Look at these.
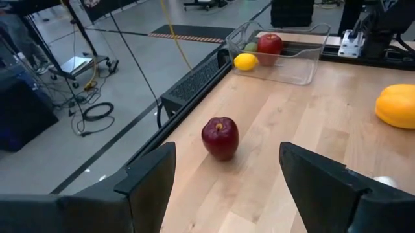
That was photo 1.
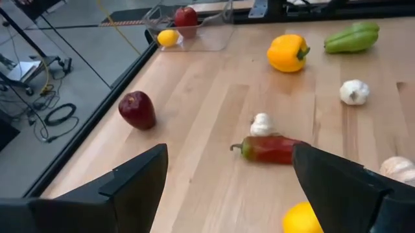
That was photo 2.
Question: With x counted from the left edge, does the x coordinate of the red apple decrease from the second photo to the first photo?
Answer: No

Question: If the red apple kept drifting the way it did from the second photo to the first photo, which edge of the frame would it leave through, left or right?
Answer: Right

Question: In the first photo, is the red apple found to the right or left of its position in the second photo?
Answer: Right

